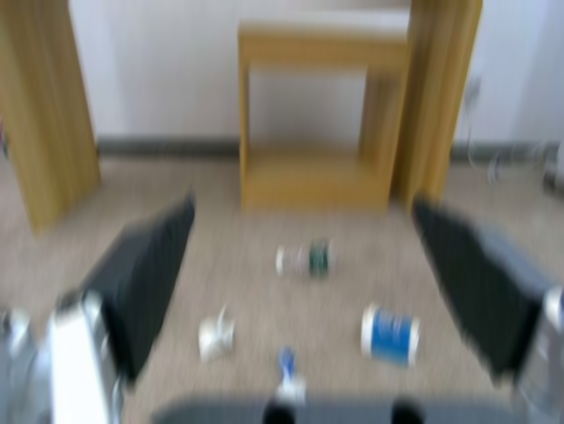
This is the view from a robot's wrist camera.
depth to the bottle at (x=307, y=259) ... 81 cm
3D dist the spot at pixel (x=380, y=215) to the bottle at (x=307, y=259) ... 43 cm
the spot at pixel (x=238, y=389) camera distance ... 56 cm
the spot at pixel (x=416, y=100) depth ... 104 cm
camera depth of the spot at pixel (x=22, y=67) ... 83 cm
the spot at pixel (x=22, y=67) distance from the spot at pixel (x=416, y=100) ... 128 cm
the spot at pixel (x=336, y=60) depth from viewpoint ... 94 cm
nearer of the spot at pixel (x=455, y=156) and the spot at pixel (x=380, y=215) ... The spot at pixel (x=380, y=215)
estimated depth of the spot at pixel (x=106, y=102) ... 139 cm
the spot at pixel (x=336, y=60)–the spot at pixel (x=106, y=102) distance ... 115 cm
